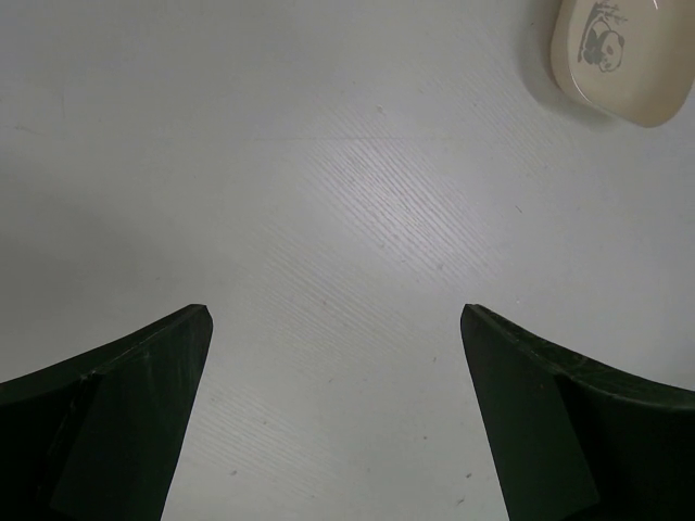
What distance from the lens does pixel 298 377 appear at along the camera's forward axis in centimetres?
32.1

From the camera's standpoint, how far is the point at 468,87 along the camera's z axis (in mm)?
324

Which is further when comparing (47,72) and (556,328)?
(556,328)

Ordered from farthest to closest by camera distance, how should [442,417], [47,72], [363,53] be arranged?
[442,417]
[363,53]
[47,72]

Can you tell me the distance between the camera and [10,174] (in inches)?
9.39

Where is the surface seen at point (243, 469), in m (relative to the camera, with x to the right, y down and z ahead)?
(-0.081, 0.154, 0.320)

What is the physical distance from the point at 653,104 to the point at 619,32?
0.07 metres

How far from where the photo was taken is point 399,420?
0.36 meters

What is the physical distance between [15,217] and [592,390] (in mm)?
295

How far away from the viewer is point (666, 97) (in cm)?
36.4

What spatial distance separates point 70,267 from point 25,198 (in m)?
0.05

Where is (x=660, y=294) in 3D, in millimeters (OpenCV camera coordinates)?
(327, 30, 443)

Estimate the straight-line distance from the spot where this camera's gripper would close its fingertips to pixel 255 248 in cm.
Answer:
15.8

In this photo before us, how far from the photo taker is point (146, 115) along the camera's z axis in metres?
0.26

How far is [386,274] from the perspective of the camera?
330 millimetres

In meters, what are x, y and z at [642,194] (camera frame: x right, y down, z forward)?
(0.283, -0.070, 0.407)

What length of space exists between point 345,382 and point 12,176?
10.06 inches

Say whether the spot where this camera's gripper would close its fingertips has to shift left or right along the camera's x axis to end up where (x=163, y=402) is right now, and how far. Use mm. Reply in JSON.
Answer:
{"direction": "left", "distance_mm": 44}

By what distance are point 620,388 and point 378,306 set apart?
259 mm

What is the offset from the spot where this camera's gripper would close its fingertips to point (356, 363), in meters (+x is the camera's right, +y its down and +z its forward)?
(0.011, 0.060, 0.186)

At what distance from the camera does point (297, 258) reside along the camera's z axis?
0.30 m

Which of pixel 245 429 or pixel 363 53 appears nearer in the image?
pixel 363 53

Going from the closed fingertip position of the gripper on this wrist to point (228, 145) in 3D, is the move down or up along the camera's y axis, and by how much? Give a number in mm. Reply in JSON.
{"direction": "up", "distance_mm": 94}

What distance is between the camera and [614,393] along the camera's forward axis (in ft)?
0.23

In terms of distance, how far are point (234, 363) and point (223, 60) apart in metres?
0.20

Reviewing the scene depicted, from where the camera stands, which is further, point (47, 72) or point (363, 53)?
point (363, 53)

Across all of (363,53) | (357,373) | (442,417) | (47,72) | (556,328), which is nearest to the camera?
(47,72)
